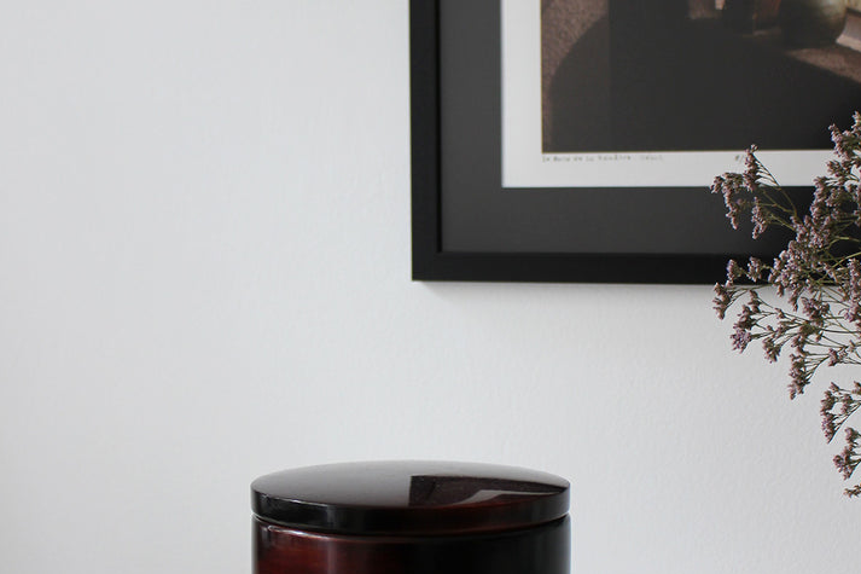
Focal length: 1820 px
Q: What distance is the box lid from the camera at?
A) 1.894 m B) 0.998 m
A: B
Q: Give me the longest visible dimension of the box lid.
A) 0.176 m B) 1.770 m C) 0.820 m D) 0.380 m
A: A
